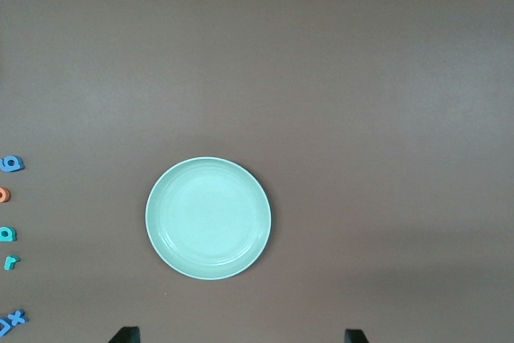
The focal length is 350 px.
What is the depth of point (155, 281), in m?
0.59
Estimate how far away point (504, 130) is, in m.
0.55
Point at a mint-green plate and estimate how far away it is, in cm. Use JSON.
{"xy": [207, 214], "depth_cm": 56.9}
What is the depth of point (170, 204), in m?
0.56
